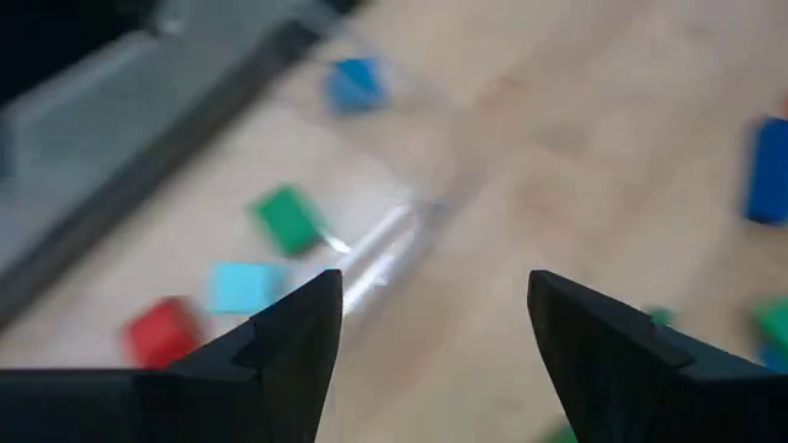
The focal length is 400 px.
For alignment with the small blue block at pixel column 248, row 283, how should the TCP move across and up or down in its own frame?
9.8 centimeters left, then 5.7 centimeters down
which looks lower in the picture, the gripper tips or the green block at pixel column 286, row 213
The gripper tips
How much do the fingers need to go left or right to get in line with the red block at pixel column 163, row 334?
14.6 centimeters left
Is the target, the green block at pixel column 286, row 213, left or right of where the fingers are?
Left
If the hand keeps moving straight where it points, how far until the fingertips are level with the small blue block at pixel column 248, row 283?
11.2 centimeters
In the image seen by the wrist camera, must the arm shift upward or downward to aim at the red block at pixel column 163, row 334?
Down
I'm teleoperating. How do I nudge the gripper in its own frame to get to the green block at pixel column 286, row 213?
7.8 centimeters left, then 2.0 centimeters down, then 13.3 centimeters forward
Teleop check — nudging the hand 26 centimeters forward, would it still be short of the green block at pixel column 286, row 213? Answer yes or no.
No
